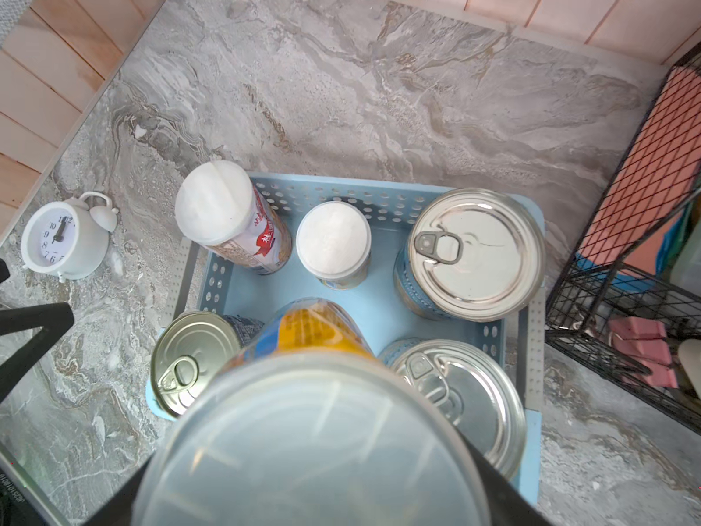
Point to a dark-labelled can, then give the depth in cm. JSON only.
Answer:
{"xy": [190, 360], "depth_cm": 21.0}

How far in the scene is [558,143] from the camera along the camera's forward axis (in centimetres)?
34.4

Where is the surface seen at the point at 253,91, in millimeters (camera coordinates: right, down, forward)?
(-136, -219, 391)

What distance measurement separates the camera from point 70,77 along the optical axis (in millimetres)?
407

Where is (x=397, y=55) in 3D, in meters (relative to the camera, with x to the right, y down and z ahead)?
(0.058, -0.248, 0.384)

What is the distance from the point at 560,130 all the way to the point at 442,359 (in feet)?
0.970

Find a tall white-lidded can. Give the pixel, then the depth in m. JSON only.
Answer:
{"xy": [215, 205], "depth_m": 0.222}

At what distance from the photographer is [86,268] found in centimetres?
34.1

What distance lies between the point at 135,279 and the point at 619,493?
52.6cm

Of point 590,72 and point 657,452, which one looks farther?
point 590,72

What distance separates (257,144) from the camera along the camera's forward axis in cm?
37.3

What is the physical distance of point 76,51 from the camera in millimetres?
399

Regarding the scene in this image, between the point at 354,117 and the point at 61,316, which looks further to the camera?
the point at 354,117

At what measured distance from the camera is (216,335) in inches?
8.55

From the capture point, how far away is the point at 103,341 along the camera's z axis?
1.092 ft

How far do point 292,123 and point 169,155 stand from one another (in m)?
0.176

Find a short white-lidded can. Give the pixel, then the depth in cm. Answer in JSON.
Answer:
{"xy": [334, 239], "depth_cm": 25.5}

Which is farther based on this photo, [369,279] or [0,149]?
[0,149]

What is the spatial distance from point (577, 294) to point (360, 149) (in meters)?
0.261

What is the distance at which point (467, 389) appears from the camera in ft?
0.641

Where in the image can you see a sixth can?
(314, 436)
